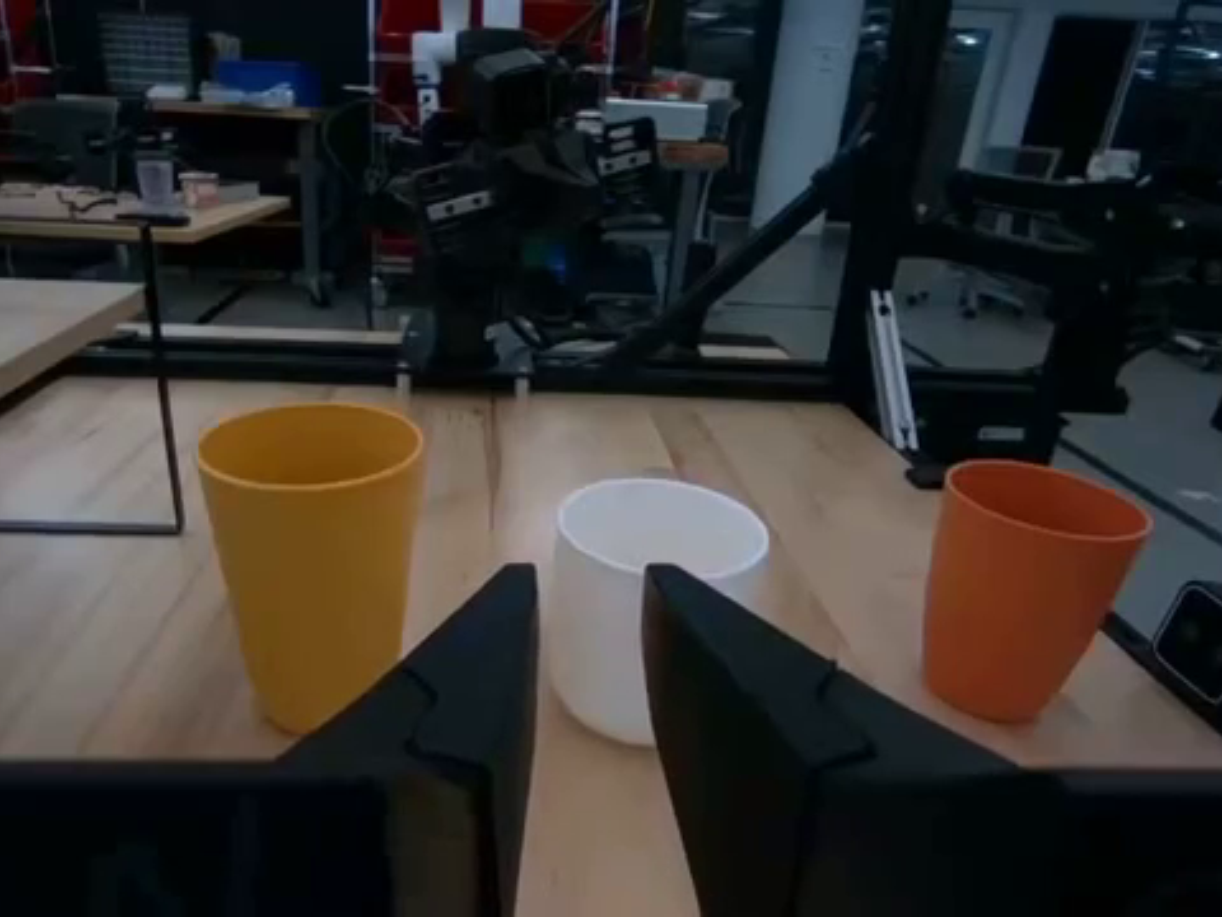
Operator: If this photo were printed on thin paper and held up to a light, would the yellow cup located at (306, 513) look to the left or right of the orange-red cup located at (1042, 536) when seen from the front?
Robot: left
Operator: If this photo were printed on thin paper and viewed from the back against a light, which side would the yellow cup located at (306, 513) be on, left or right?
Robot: right
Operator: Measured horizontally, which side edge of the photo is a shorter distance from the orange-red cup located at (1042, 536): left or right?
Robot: right
